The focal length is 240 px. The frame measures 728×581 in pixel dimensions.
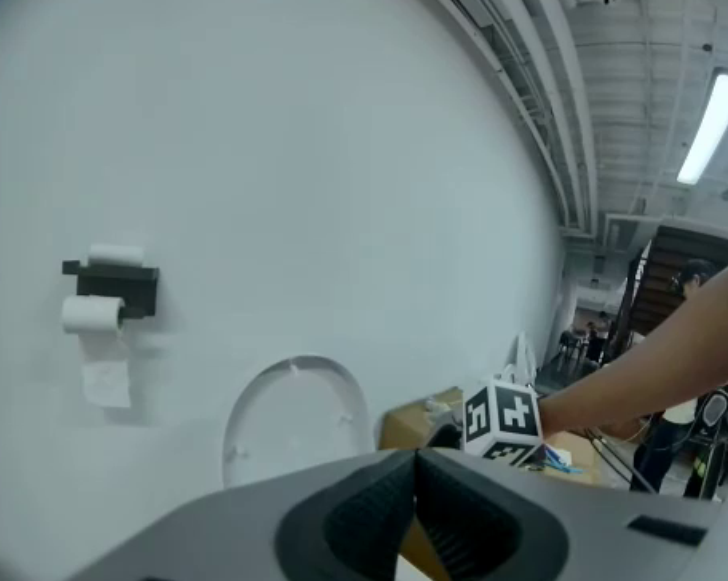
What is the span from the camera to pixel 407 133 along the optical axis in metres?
0.786

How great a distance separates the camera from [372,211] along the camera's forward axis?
0.736 meters

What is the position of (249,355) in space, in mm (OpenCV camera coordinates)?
(-276, 146, 550)

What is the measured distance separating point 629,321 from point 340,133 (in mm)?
4900

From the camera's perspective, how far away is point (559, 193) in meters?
1.955

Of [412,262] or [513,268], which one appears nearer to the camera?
[412,262]

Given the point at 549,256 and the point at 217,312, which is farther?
the point at 549,256

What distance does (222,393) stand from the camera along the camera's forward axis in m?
0.509

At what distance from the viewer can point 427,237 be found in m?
0.905

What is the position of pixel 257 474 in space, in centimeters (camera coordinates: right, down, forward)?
(-21.5, 33.2, 36.4)

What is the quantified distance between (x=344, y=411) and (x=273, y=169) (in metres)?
0.582

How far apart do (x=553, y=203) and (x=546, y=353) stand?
245.6 cm

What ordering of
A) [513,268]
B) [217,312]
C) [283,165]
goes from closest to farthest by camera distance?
1. [217,312]
2. [283,165]
3. [513,268]

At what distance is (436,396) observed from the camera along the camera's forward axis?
3.460 ft

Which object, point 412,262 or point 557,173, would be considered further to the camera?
point 557,173

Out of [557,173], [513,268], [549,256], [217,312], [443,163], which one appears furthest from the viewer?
[549,256]

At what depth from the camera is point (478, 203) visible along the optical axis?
3.699 feet

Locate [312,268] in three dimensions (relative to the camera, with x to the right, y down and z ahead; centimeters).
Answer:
(-13.4, -5.7, 63.6)

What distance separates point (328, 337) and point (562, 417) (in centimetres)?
59.4

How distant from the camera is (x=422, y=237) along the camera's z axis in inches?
35.10

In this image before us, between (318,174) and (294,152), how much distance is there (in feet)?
0.266

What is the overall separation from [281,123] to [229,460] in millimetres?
709

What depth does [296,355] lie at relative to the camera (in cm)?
43.2
